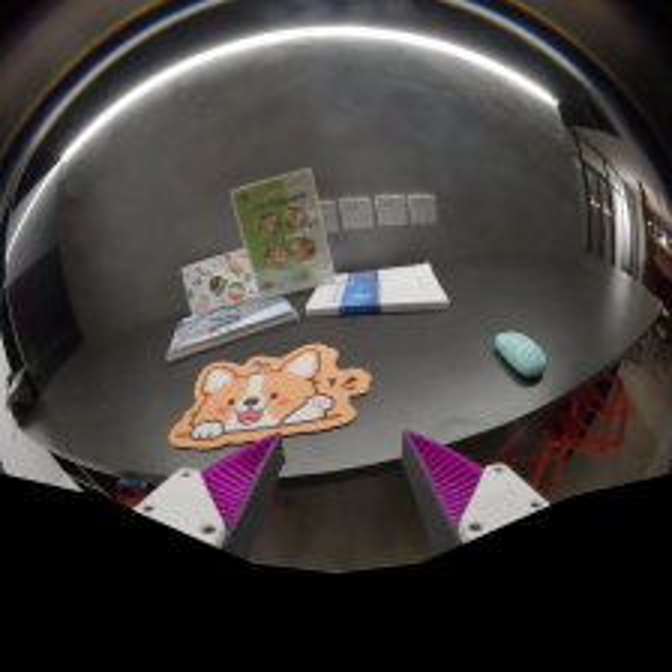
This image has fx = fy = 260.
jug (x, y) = Jug not visible.
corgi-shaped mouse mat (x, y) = (268,391)
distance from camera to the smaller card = 69 centimeters.
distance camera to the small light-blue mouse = 30 centimeters.
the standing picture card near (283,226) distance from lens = 61 centimeters.
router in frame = False.
